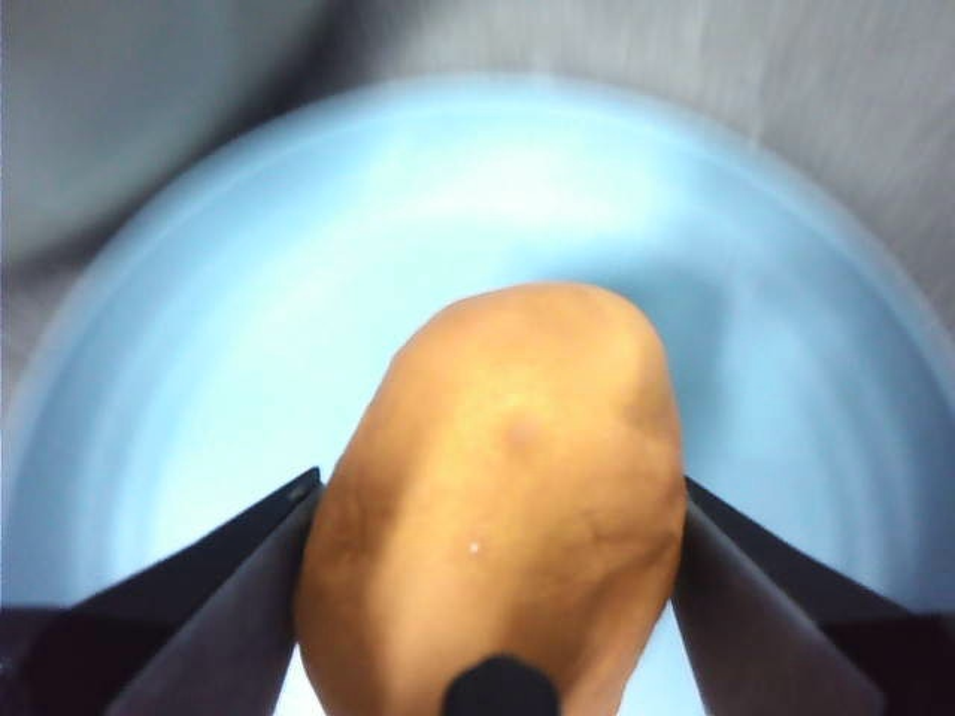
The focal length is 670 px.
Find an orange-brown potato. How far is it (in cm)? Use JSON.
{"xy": [502, 510], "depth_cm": 8.7}
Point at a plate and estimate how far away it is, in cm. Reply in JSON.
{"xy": [211, 366], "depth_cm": 16.6}
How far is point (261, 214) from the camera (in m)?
0.160
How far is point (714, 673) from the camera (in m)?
0.103
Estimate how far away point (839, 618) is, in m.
0.081
